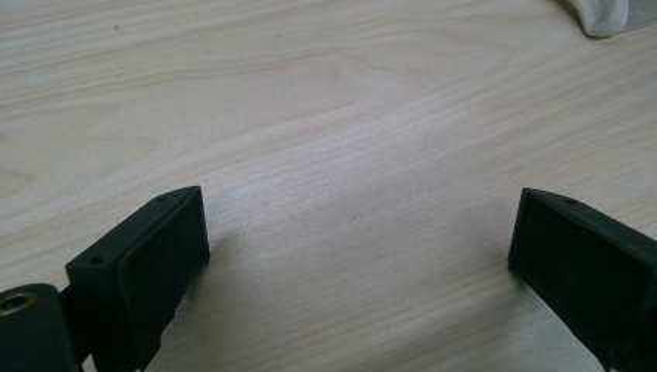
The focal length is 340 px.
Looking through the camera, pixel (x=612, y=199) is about 0.111 m away.
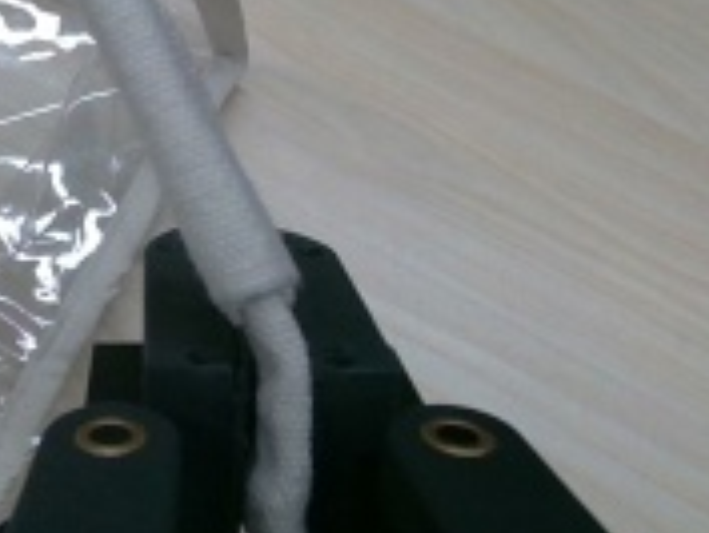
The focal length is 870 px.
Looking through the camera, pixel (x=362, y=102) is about 0.287 m away.
